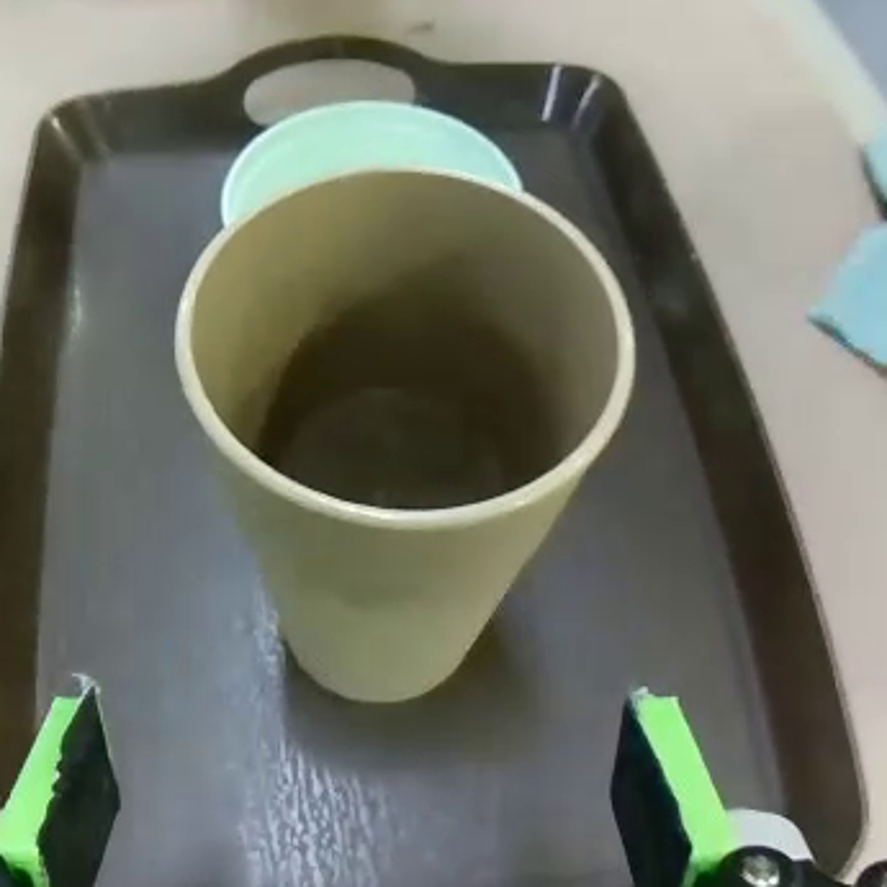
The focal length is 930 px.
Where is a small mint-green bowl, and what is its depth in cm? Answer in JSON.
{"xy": [330, 140], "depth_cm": 36.9}
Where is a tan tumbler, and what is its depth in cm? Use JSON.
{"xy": [404, 340], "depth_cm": 24.0}
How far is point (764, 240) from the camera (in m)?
0.403
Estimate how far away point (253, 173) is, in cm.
35.2
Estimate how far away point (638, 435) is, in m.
0.346
